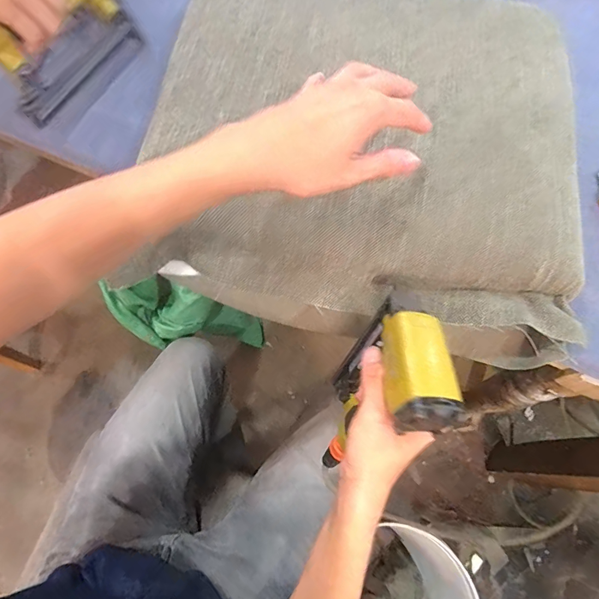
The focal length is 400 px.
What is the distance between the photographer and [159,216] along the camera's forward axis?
0.851ft

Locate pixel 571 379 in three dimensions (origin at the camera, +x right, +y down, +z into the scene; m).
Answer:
(0.360, 0.108, 0.519)

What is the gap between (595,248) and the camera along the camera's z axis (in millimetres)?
451

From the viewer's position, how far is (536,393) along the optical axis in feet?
2.080

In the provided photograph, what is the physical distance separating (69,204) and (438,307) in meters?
0.319

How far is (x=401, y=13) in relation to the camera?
479 millimetres

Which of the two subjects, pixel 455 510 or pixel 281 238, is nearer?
pixel 281 238

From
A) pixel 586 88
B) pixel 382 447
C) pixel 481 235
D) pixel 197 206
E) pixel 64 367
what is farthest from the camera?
pixel 64 367

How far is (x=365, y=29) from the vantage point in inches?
18.21

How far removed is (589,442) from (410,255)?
2.221 ft

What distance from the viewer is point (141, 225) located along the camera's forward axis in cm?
25.7

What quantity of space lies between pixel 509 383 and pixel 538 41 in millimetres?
500

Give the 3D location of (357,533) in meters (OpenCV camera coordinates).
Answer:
(0.048, 0.193, 0.314)

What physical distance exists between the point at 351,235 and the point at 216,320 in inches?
17.54

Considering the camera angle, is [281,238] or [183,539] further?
[183,539]

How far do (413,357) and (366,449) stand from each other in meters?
0.084

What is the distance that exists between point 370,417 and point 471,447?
980 mm

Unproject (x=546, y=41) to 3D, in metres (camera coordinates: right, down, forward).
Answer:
(0.278, -0.289, 0.471)

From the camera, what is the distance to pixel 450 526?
1015 mm

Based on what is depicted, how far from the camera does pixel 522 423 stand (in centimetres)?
115.8

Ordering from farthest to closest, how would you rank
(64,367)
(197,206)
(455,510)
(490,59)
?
1. (64,367)
2. (455,510)
3. (490,59)
4. (197,206)

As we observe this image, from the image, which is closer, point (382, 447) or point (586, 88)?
point (382, 447)

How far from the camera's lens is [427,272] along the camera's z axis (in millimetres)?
383
